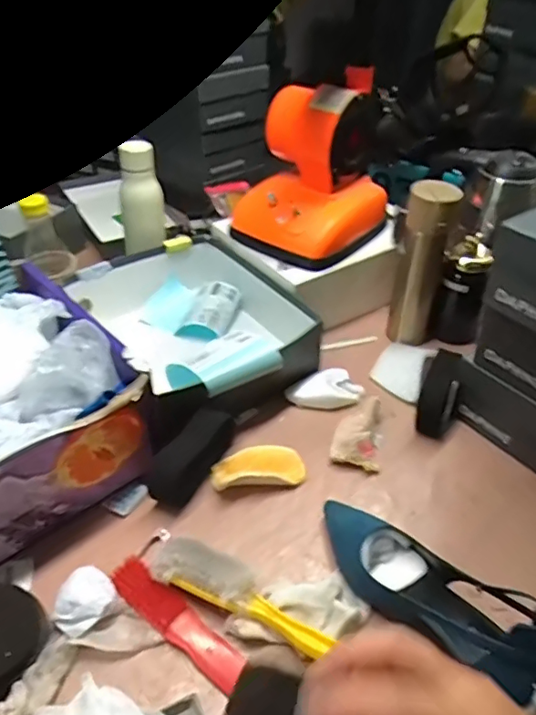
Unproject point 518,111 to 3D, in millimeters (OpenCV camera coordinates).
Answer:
(461, -453, 1053)

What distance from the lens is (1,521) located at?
1.787ft

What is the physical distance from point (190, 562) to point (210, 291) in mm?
461

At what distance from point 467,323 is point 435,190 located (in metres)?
0.20

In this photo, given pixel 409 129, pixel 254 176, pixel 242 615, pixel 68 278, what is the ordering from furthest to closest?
pixel 254 176, pixel 409 129, pixel 68 278, pixel 242 615

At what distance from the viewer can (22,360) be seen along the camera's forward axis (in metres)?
0.65

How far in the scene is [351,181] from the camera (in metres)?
0.84

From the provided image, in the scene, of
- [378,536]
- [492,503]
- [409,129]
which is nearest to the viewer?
[378,536]

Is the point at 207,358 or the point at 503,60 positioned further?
the point at 503,60

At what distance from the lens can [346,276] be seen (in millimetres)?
924

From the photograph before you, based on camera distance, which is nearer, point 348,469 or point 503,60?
point 348,469

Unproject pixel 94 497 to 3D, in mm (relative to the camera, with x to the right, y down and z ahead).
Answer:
(-189, 152, 621)

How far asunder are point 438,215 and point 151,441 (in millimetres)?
446

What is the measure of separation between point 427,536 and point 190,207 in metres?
0.76

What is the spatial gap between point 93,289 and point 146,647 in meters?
0.52

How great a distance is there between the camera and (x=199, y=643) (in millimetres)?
521

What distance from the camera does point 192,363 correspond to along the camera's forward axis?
69.1 centimetres

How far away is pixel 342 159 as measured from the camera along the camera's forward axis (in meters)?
0.81

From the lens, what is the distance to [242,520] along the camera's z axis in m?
0.63

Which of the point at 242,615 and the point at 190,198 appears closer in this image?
the point at 242,615

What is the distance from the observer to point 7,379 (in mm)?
640

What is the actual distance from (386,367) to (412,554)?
0.942ft

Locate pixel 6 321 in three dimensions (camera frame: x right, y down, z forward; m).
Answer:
(-0.300, -0.041, 0.657)
